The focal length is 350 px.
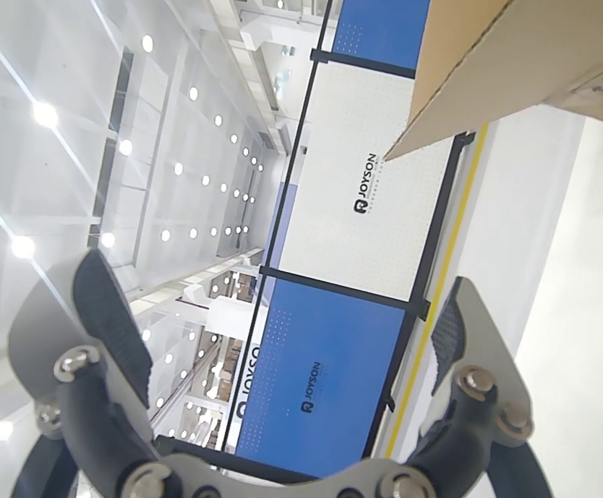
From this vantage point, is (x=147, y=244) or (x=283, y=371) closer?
(x=283, y=371)

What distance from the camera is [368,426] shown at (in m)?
2.44

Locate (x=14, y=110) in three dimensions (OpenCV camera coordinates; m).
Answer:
(-5.163, -2.515, 5.767)

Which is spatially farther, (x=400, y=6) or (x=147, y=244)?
(x=147, y=244)

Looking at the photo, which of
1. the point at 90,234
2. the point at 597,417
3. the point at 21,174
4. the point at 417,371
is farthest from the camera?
the point at 90,234

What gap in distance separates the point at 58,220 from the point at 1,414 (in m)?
4.19

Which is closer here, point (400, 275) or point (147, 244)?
point (400, 275)

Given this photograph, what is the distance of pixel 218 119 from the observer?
11.84m

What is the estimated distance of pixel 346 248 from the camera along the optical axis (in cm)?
236.7

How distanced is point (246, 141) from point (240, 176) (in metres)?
1.26

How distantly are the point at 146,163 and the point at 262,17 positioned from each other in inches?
213.67

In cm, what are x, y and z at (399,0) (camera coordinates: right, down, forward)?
(62.3, -158.9, 224.3)

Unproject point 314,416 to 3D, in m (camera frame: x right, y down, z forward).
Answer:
(0.100, 1.202, 2.438)

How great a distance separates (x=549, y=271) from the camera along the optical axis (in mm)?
425

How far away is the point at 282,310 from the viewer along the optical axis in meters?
2.40

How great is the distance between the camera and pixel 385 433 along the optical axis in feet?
8.12

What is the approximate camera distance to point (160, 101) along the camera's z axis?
9571 millimetres

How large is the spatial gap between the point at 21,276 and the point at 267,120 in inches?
351.96

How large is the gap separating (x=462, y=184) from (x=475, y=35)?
2204mm

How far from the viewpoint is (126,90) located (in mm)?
8445

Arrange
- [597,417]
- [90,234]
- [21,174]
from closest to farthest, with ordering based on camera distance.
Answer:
[597,417] → [21,174] → [90,234]

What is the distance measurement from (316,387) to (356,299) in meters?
0.69

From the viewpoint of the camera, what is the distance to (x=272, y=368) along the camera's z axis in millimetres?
2426
